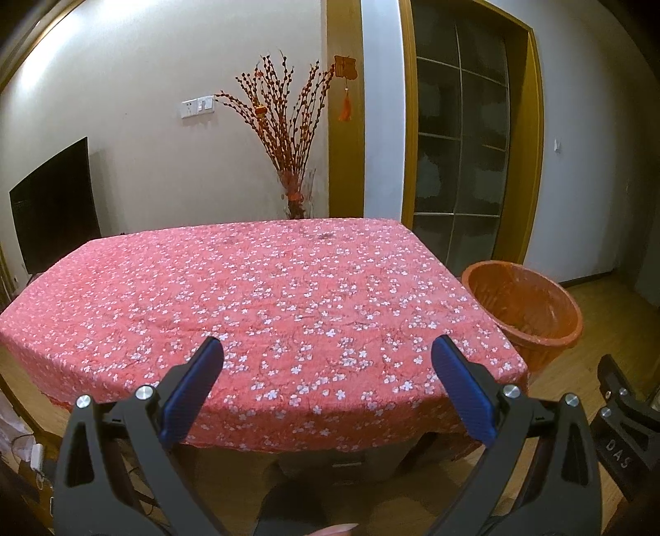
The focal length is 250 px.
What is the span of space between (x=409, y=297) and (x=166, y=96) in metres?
1.304

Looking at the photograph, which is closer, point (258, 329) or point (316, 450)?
point (316, 450)

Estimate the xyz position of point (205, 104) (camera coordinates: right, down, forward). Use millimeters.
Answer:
(-553, -739, 860)

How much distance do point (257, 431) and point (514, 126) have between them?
202.5 cm

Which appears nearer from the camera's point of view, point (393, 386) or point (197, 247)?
point (393, 386)

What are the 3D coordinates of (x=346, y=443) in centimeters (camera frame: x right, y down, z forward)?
(1.9, 18.5, 22.4)

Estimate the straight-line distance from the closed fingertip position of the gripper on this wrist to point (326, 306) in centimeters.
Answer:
21.2

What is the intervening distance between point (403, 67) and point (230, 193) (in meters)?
1.012

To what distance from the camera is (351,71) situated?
0.461 m

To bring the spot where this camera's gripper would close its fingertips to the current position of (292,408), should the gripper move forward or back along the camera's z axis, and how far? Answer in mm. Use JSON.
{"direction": "forward", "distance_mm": 73}

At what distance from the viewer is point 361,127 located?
96.9 centimetres

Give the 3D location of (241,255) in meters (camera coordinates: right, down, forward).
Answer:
(-0.177, -0.029, 0.493)

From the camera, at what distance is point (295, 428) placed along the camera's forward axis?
0.691 feet

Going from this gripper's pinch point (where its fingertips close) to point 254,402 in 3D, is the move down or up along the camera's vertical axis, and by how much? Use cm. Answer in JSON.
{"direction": "down", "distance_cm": 8.8}

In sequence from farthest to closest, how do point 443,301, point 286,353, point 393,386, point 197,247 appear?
point 197,247, point 443,301, point 286,353, point 393,386

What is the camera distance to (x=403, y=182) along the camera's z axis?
1.116 metres

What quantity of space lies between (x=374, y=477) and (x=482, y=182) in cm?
175.2

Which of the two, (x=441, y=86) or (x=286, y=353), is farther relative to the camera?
(x=441, y=86)

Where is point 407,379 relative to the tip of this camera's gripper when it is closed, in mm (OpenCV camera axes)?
(79, 75, 98)

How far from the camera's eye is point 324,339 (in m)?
0.285

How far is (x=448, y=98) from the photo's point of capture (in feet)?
3.793

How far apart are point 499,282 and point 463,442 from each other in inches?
14.15

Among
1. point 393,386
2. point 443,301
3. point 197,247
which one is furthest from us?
point 197,247

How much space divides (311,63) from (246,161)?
0.540m

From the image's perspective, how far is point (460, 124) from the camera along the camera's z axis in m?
1.238

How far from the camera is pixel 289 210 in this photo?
2.636ft

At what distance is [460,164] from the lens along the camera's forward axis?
53.74 inches
